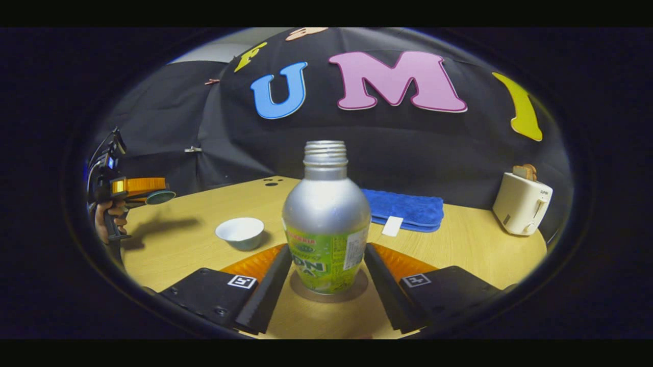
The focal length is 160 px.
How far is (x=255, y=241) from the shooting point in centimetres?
20.8

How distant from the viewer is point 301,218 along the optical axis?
0.100 m

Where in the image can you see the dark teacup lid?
(160, 197)

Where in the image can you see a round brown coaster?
[354, 289]

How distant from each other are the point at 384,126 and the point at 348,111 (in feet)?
0.396

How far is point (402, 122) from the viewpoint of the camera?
334 mm

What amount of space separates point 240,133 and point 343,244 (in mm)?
706

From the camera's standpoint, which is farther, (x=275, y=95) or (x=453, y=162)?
(x=275, y=95)

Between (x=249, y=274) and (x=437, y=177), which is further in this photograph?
(x=437, y=177)

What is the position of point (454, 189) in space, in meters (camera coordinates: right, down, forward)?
(0.397, -0.021, 0.347)

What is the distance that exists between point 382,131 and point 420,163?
149 mm

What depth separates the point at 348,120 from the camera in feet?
1.358

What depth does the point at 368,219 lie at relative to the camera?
11.0cm

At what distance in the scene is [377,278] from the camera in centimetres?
9.4

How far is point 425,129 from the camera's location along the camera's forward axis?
30.9 centimetres

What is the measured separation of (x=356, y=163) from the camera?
1.587 feet

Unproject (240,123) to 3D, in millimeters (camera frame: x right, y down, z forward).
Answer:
(-387, -371, 528)

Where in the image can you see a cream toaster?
[520, 204]

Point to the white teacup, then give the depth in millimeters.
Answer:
[239, 232], 237 millimeters

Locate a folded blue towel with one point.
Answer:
(405, 206)

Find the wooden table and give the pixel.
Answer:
[459, 245]

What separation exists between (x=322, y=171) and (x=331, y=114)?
42.8 cm

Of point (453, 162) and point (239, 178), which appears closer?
point (453, 162)
